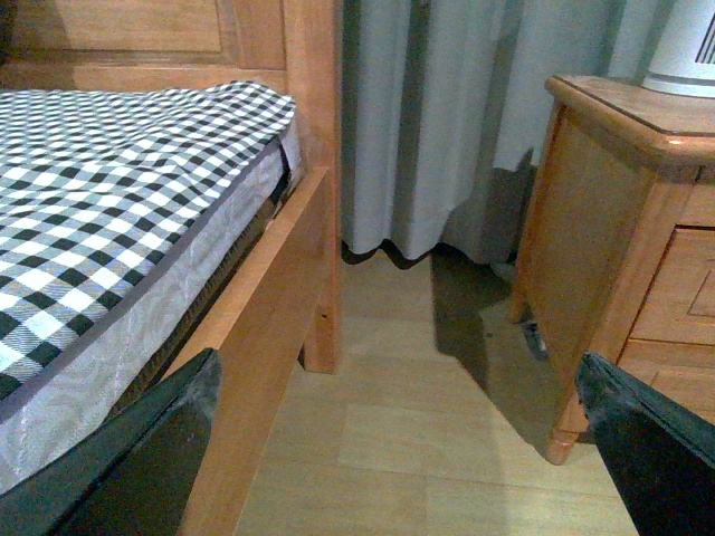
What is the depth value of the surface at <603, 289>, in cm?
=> Around 51.0 centimetres
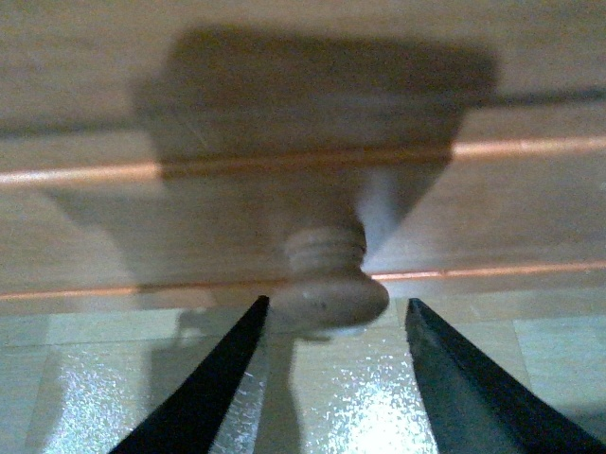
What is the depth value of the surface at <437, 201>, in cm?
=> Around 8.1 centimetres
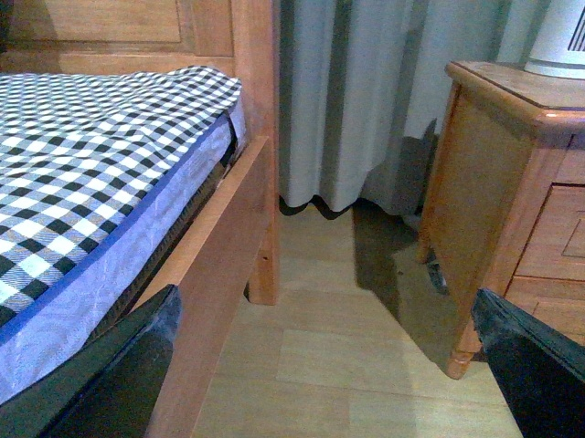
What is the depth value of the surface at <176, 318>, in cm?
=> Around 10.1 centimetres
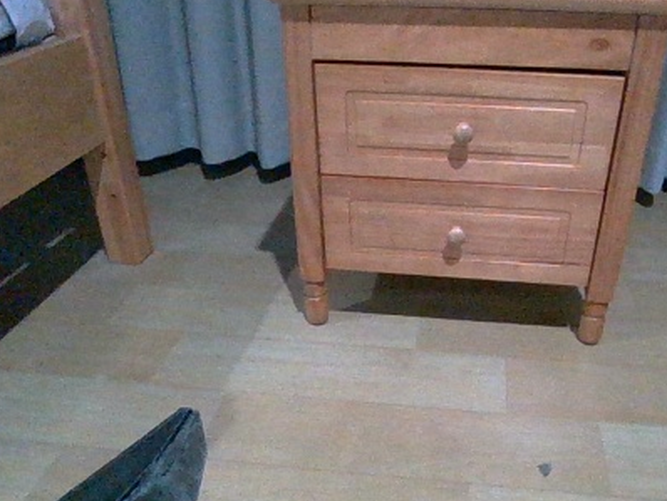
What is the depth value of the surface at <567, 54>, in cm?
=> Around 75.2 centimetres
